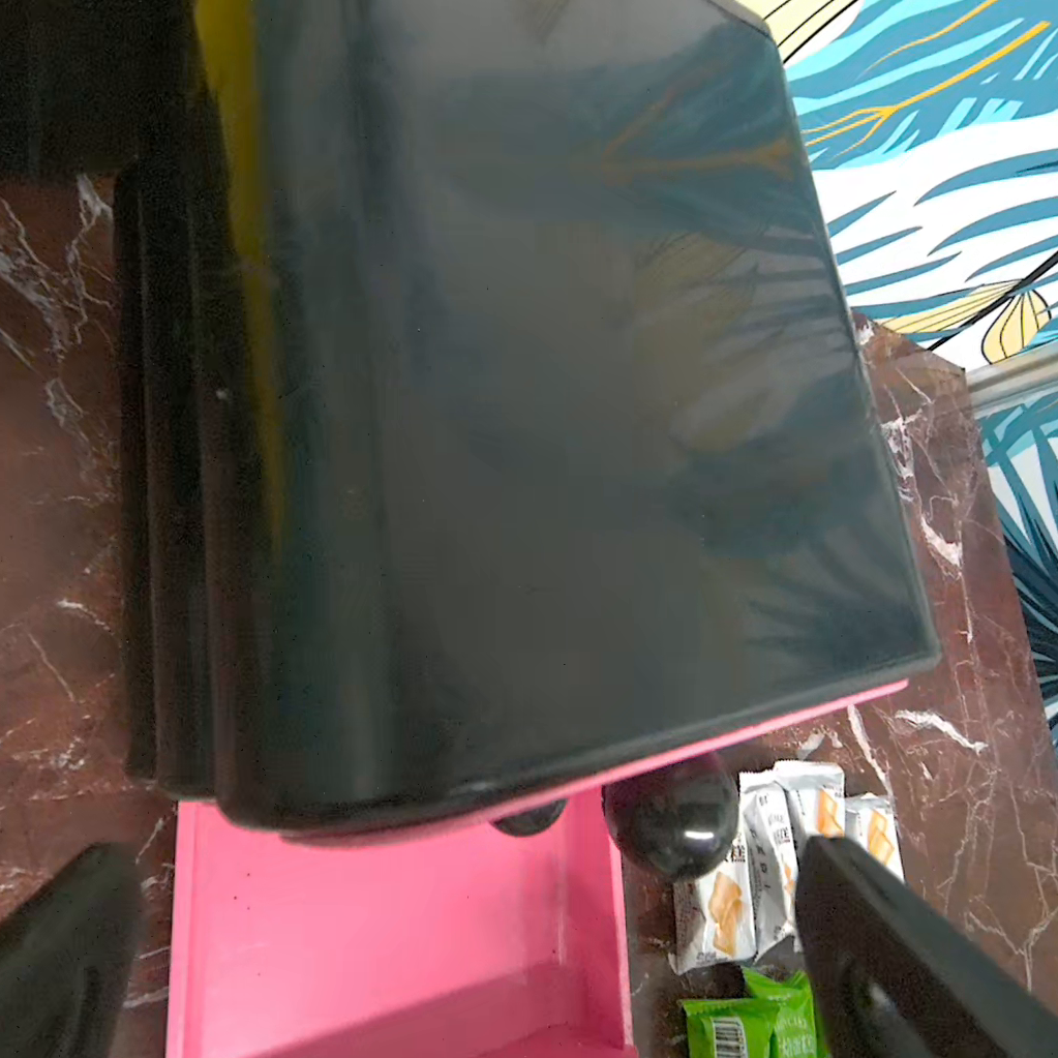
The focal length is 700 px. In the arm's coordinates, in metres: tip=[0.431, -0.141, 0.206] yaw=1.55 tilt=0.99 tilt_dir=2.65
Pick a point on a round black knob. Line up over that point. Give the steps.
Round black knob: at (671, 811)
Spot straight below the gripper: (413, 857)
Gap right in the picture ≈ 0.076 m
Gap up in the picture ≈ 0.003 m
Picture right, in the arm's axes = (cos(yaw), sin(yaw)) = (cos(1.55), sin(1.55)) = (0.021, 1.000)
Picture up, in the arm's axes = (-sin(yaw), cos(yaw)) = (-1.000, 0.021)
Move = gap right · picture right + gap up · picture up = 0.076 · (0.021, 1.000) + 0.003 · (-1.000, 0.021) = (-0.001, 0.076) m
New position = tip + move = (0.431, -0.141) + (-0.001, 0.076) = (0.430, -0.065) m
Length of the move = √((-0.001)² + 0.076²) = 0.076 m
Lined up before moving (within 0.02 m)? 0.076 ≥ 0.02, so no
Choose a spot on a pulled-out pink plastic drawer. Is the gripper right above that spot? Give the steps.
Pulled-out pink plastic drawer: at (423, 966)
Spot straight below the gripper: (413, 857)
Gap right in the picture ≈ 0.100 m
Gap up in the picture ≈ -0.055 m
Picture right, in the arm's axes = (cos(yaw), sin(yaw)) = (cos(1.55), sin(1.55)) = (0.021, 1.000)
Picture up, in the arm's axes = (-sin(yaw), cos(yaw)) = (-1.000, 0.021)
Move = gap right · picture right + gap up · picture up = 0.100 · (0.021, 1.000) + (-0.055) · (-1.000, 0.021) = (0.057, 0.099) m
New position = tip + move = (0.431, -0.141) + (0.057, 0.099) = (0.488, -0.042) m
Length of the move = √(0.057² + 0.099²) = 0.114 m
Lined up (within 0.02 m)? 0.114 ≥ 0.02, so no
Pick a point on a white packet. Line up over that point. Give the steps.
White packet: at (761, 794)
Spot straight below the gripper: (413, 857)
Gap right in the picture ≈ 0.295 m
Gap up in the picture ≈ -0.003 m
Picture right, in the arm's axes = (cos(yaw), sin(yaw)) = (cos(1.55), sin(1.55)) = (0.021, 1.000)
Picture up, in the arm's axes = (-sin(yaw), cos(yaw)) = (-1.000, 0.021)
Move = gap right · picture right + gap up · picture up = 0.295 · (0.021, 1.000) + (-0.003) · (-1.000, 0.021) = (0.009, 0.295) m
New position = tip + move = (0.431, -0.141) + (0.009, 0.295) = (0.440, 0.154) m
Length of the move = √(0.009² + 0.295²) = 0.295 m
Lined up before moving (within 0.02 m)? 0.295 ≥ 0.02, so no
